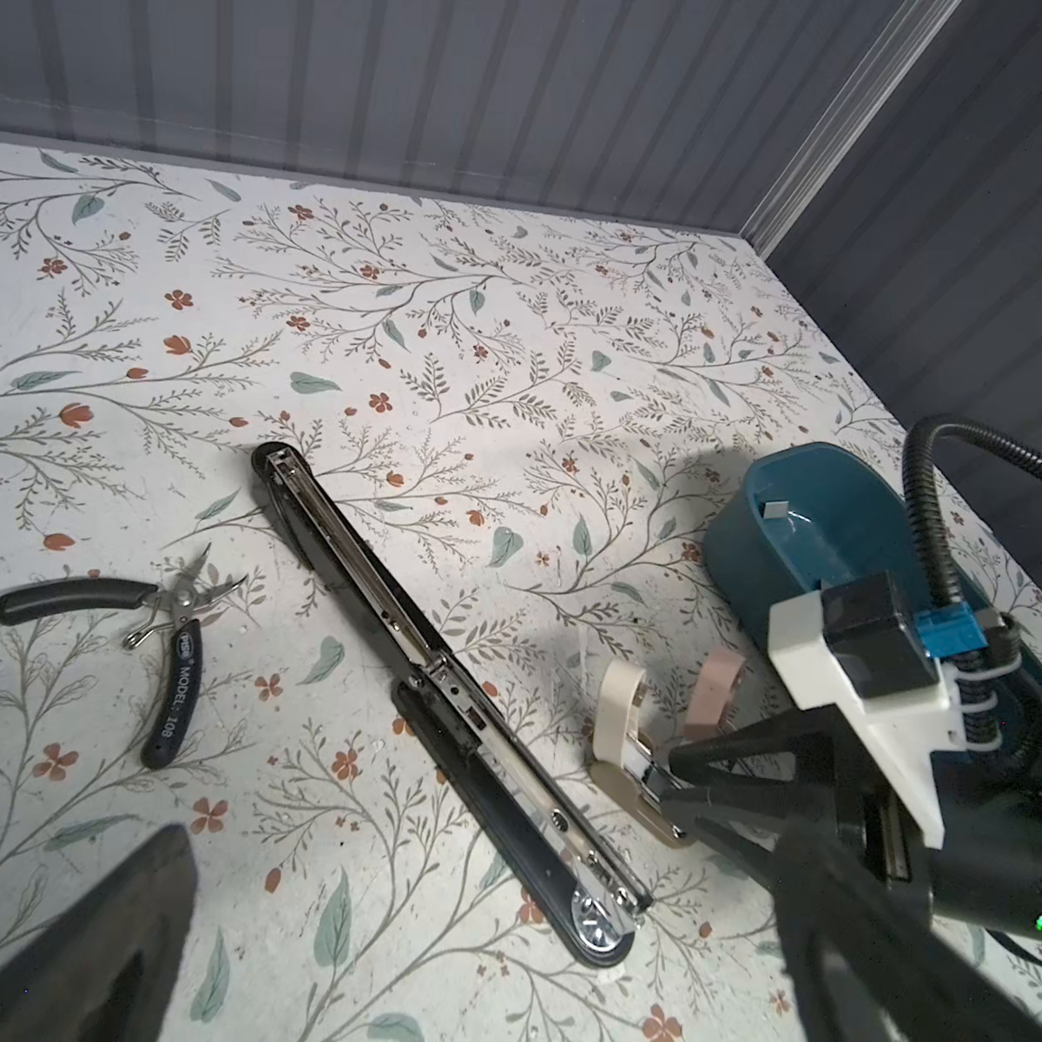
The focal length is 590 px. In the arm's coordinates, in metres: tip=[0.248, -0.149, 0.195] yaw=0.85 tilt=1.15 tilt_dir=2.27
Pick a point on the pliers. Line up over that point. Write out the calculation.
Pliers: pixel (61, 595)
Where the gripper would land: (326, 947)
Offset right in the picture ≈ -0.134 m
Offset up in the picture ≈ 0.116 m
Picture right, in the arm's axes = (cos(yaw), sin(yaw)) = (cos(0.85), sin(0.85)) = (0.660, 0.751)
Picture up, in the arm's axes = (-sin(yaw), cos(yaw)) = (-0.751, 0.660)
Move = offset right × picture right + offset up × picture up = -0.134 × (0.660, 0.751) + 0.116 × (-0.751, 0.660) = (-0.176, -0.024) m
Target = tip + move = (0.248, -0.149) + (-0.176, -0.024) = (0.072, -0.173) m
Distance to move = √((-0.176)² + (-0.024)²) = 0.178 m
Already lined up (within 0.02 m)? 0.178 ≥ 0.02, so no
